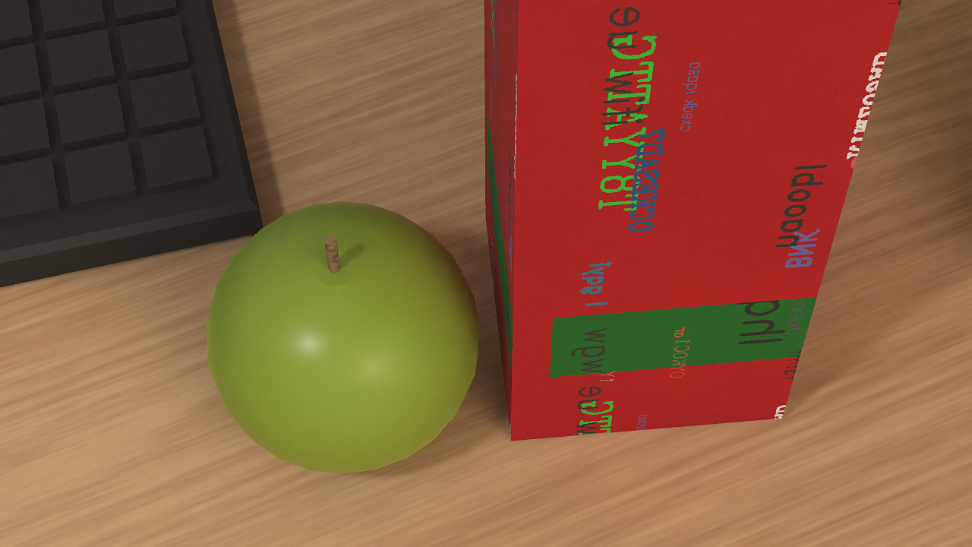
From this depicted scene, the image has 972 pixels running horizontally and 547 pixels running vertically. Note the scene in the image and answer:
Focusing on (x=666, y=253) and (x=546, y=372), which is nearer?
(x=666, y=253)

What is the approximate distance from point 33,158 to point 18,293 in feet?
0.113

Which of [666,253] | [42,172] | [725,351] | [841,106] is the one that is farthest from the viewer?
[42,172]

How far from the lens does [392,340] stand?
1.219 ft

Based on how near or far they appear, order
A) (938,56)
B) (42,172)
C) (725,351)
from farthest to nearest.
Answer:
(938,56) → (42,172) → (725,351)

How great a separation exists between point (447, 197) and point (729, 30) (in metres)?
0.166

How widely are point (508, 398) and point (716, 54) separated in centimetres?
13.1

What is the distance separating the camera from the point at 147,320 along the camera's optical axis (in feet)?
1.426

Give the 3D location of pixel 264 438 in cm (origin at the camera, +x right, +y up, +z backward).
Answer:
(-4.8, -3.6, -38.5)

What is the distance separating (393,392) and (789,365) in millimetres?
91

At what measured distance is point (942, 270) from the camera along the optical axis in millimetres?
442

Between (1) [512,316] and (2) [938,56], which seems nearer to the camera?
(1) [512,316]

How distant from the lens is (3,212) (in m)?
0.432

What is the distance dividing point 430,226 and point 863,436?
0.119 metres

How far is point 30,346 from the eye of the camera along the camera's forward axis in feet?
1.414

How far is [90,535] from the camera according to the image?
1.323 feet

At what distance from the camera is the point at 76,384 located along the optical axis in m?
0.425

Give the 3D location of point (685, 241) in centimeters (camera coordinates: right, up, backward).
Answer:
(4.0, 0.6, -35.1)

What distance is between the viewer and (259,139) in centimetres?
46.5

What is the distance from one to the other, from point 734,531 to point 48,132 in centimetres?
19.7

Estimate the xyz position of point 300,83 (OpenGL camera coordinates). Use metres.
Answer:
(-0.050, 0.051, -0.475)

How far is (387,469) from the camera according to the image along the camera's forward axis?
0.412 metres
